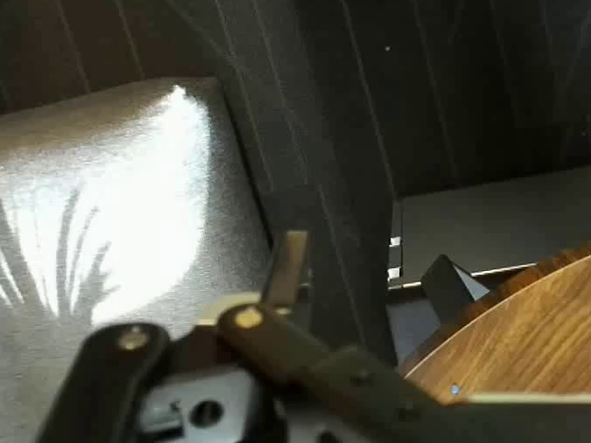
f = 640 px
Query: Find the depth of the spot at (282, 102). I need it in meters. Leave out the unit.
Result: 1.38
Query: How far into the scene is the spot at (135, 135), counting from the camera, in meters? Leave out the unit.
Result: 1.21
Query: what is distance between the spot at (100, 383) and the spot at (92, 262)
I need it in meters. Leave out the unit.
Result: 1.24
